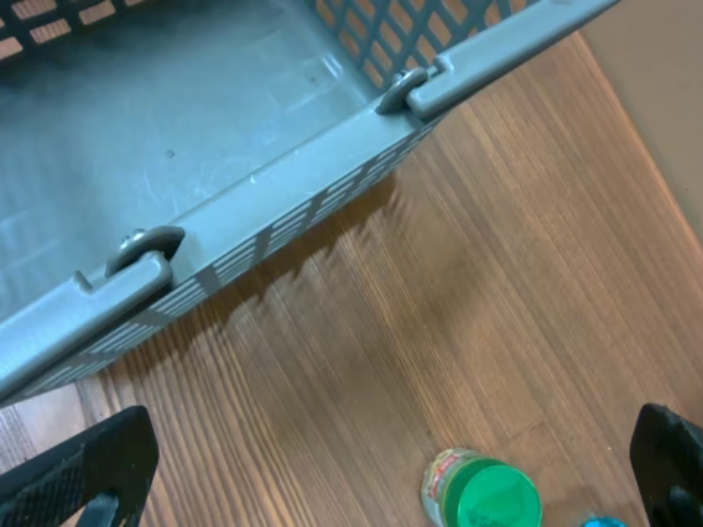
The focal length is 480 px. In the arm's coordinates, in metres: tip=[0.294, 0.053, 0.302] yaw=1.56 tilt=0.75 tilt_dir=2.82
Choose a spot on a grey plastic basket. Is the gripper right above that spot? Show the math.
Grey plastic basket: pixel (195, 125)
Where the gripper would land: (289, 395)
Offset right in the image ≈ -0.091 m
Offset up in the image ≈ 0.215 m
Image right, in the arm's axes = (cos(yaw), sin(yaw)) = (cos(1.56), sin(1.56)) = (0.011, 1.000)
Image up, in the arm's axes = (-sin(yaw), cos(yaw)) = (-1.000, 0.011)
Move = offset right · image right + offset up · image up = -0.091 · (0.011, 1.000) + 0.215 · (-1.000, 0.011) = (-0.216, -0.089) m
Goal = tip + move = (0.294, 0.053) + (-0.216, -0.089) = (0.078, -0.036) m
Length of the move = √((-0.216)² + (-0.089)²) = 0.234 m
Lined up (within 0.02 m)? 0.234 ≥ 0.02, so no
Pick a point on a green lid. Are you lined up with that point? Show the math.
Green lid: pixel (498, 502)
Where the gripper would land: (289, 395)
Offset right in the image ≈ 0.143 m
Offset up in the image ≈ -0.071 m
Image right, in the arm's axes = (cos(yaw), sin(yaw)) = (cos(1.56), sin(1.56)) = (0.011, 1.000)
Image up, in the arm's axes = (-sin(yaw), cos(yaw)) = (-1.000, 0.011)
Move = offset right · image right + offset up · image up = 0.143 · (0.011, 1.000) + (-0.071) · (-1.000, 0.011) = (0.073, 0.142) m
Goal = tip + move = (0.294, 0.053) + (0.073, 0.142) = (0.367, 0.195) m
Length of the move = √(0.073² + 0.142²) = 0.160 m
Lined up (within 0.02 m)? 0.160 ≥ 0.02, so no
